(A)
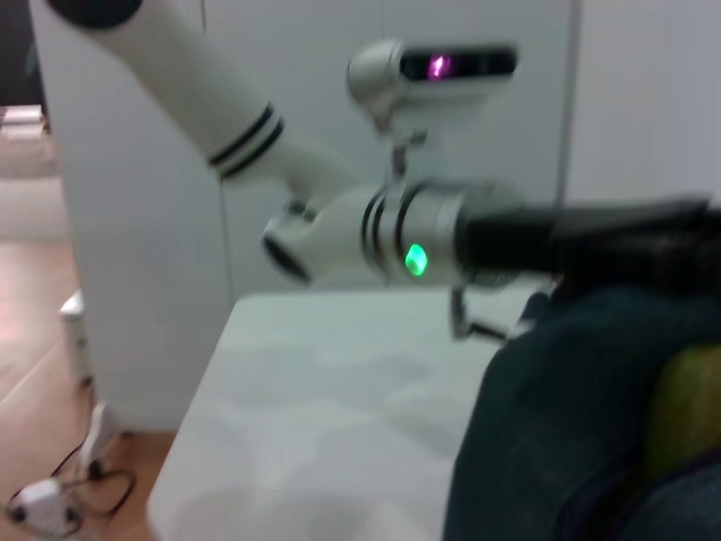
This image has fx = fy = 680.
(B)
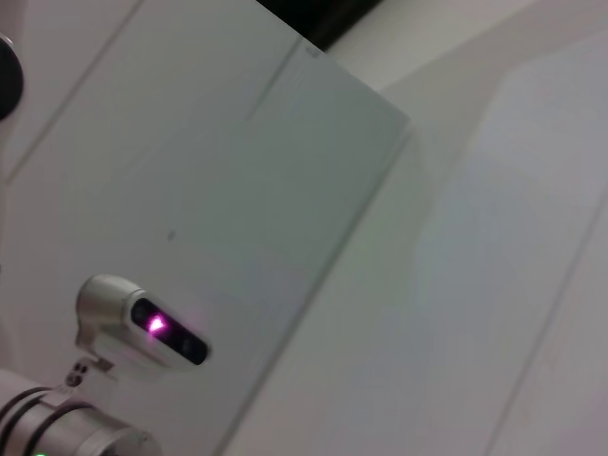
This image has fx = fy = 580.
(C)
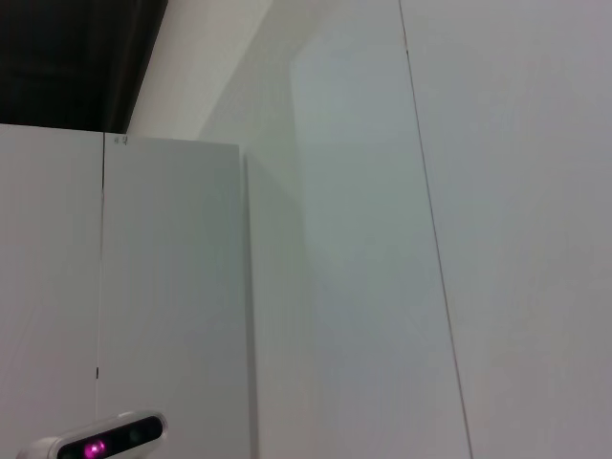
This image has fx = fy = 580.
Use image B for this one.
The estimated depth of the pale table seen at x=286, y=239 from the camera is 1.28m.
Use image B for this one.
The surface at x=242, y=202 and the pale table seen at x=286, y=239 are 0.13m apart.
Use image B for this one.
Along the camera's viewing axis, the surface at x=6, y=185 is 1.16m out.
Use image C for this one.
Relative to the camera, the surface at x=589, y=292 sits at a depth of 0.58m.
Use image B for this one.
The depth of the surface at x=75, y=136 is 1.18m.
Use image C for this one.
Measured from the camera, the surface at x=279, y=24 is 1.22m away.
